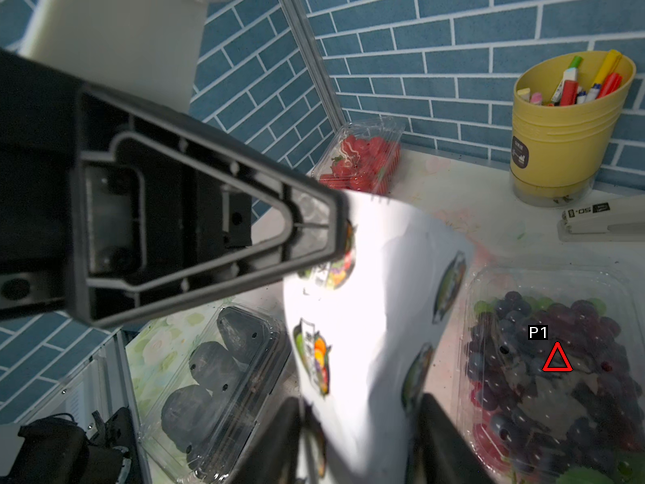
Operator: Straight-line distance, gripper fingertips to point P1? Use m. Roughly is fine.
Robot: 0.23m
